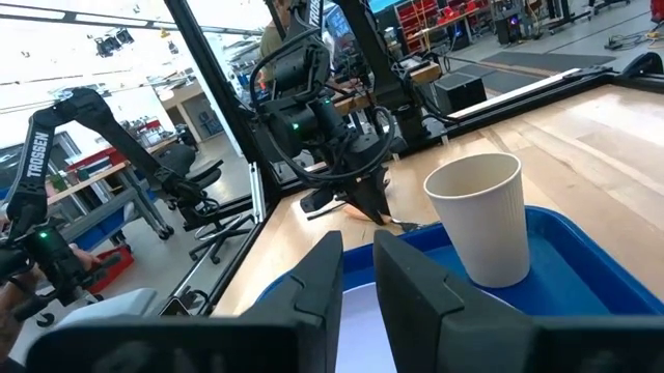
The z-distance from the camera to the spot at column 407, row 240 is 40.3 cm.
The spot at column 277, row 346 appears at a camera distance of 3.4 cm.
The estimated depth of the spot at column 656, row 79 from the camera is 53.3 cm.
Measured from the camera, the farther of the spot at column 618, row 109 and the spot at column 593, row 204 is the spot at column 618, row 109.
